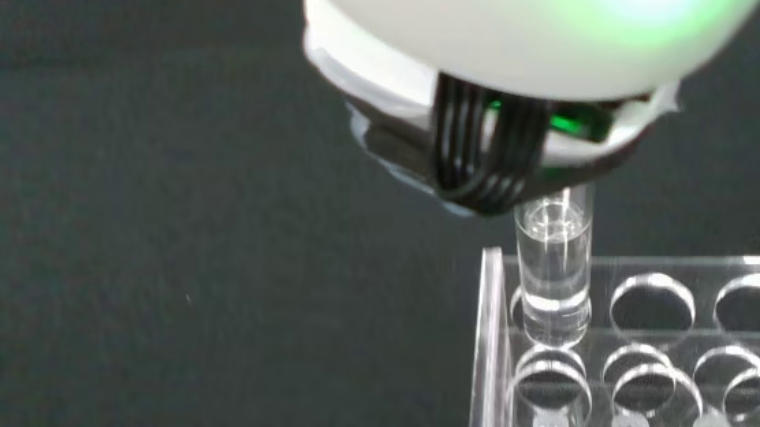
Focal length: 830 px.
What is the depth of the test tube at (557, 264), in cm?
18.7
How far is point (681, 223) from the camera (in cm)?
30.4
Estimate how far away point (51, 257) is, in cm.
32.7
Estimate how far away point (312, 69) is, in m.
0.368
